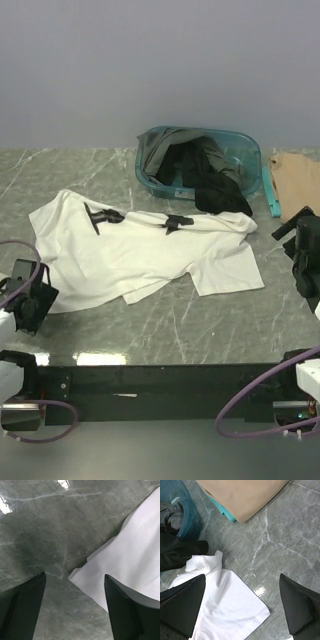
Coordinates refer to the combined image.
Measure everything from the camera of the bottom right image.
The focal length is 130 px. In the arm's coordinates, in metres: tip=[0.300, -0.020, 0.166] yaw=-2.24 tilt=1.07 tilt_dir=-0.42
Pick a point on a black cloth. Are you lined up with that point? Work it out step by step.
Black cloth: at (165, 548)
Where the gripper would land if it went straight down: (275, 579)
Gap right in the picture ≈ -0.205 m
Gap up in the picture ≈ 0.065 m
Picture right, in the arm's axes = (cos(yaw), sin(yaw)) = (cos(-2.24), sin(-2.24)) = (-0.620, -0.784)
Picture up, in the arm's axes = (-sin(yaw), cos(yaw)) = (0.784, -0.620)
Move = gap right × picture right + gap up × picture up = -0.205 × (-0.620, -0.784) + 0.065 × (0.784, -0.620) = (0.178, 0.120) m
Target = tip + move = (0.300, -0.020) + (0.178, 0.120) = (0.478, 0.100) m
Length of the move = √(0.178² + 0.120²) = 0.215 m
Lined up (within 0.02 m)? 0.215 ≥ 0.02, so no
